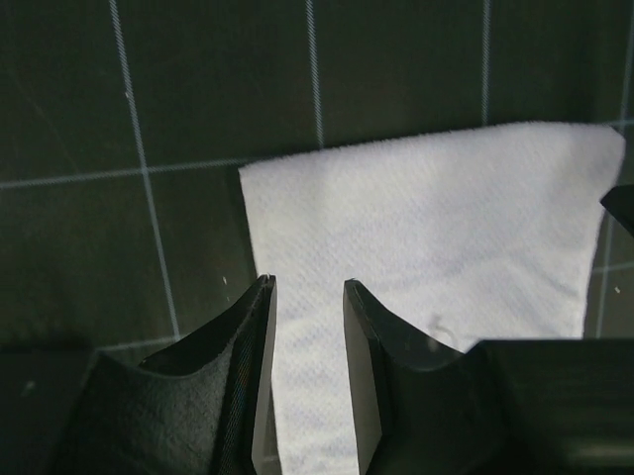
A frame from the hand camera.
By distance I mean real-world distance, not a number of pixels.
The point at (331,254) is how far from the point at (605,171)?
Around 20.6 centimeters.
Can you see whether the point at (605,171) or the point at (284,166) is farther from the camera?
The point at (605,171).
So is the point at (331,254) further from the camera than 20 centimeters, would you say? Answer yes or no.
Yes.
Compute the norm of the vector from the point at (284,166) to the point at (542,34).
Around 18.3 centimeters.
